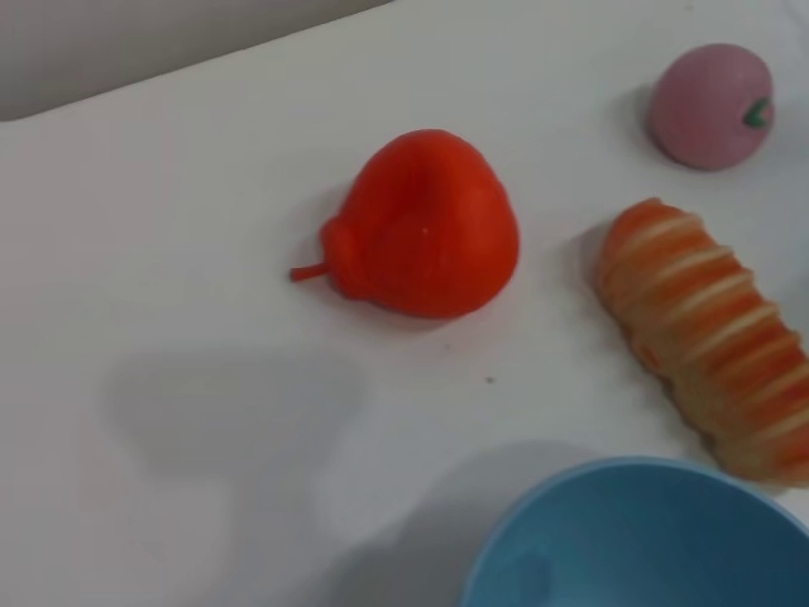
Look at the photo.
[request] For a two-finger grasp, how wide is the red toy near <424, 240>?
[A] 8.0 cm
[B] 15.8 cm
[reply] [A] 8.0 cm
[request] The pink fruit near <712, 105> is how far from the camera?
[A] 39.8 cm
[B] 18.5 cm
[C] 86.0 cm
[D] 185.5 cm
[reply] [A] 39.8 cm
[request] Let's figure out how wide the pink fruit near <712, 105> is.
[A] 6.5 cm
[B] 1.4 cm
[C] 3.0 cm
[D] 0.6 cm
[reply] [A] 6.5 cm
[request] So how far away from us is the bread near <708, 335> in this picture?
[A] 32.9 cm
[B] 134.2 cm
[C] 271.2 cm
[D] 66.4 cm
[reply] [A] 32.9 cm
